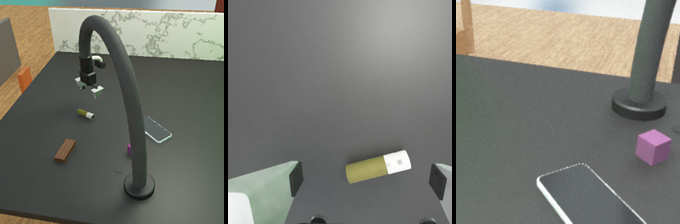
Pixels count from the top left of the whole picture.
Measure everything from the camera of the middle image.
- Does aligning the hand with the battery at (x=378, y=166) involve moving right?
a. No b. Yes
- b. Yes
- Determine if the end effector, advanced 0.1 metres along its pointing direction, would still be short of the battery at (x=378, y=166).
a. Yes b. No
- b. No
